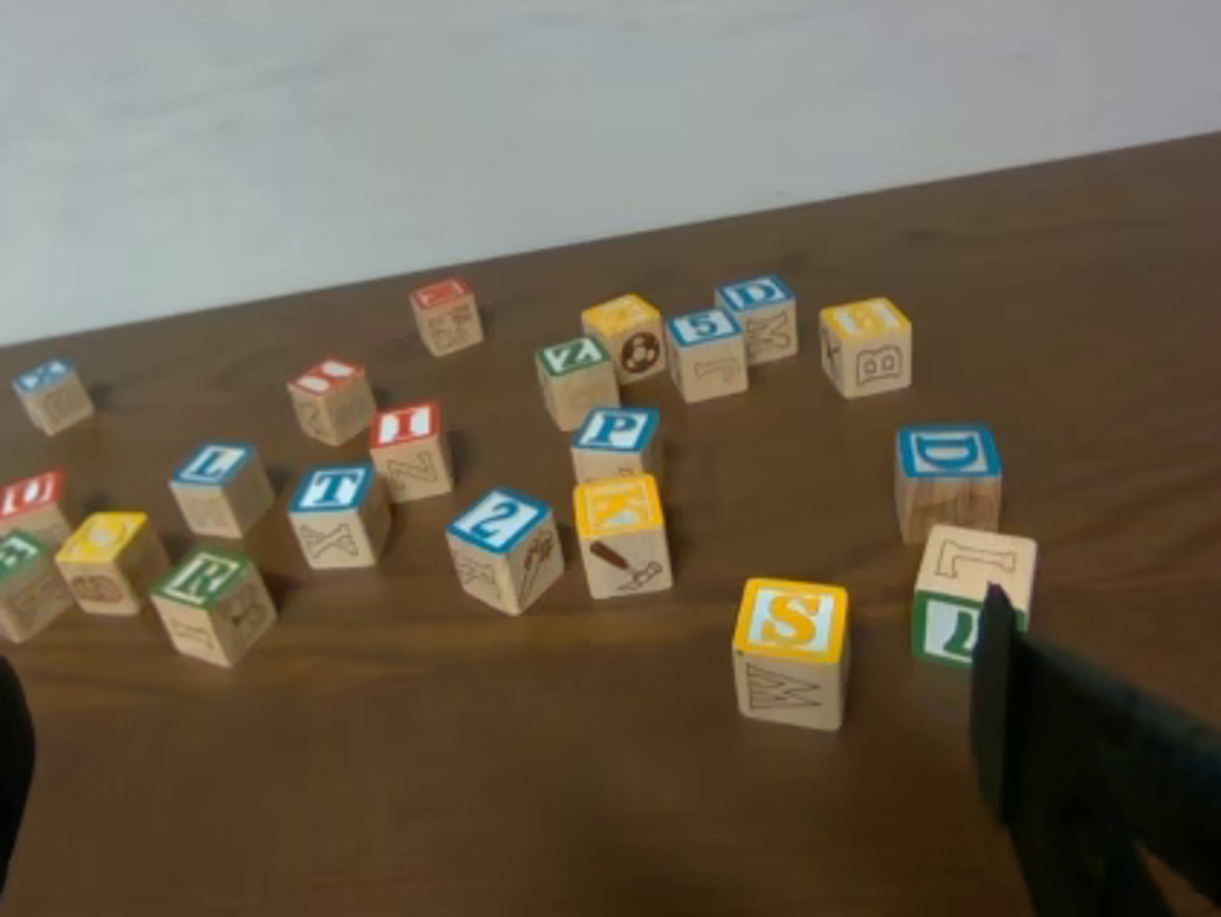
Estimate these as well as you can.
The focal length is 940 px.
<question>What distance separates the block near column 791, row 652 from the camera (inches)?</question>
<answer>10.5 in, roughly.</answer>
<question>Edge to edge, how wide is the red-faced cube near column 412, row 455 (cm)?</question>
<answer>My estimate is 3.1 cm.</answer>
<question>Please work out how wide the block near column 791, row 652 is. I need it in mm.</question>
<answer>31 mm, roughly.</answer>
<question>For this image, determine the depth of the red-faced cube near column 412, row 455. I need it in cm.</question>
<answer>Its depth is about 40.4 cm.</answer>
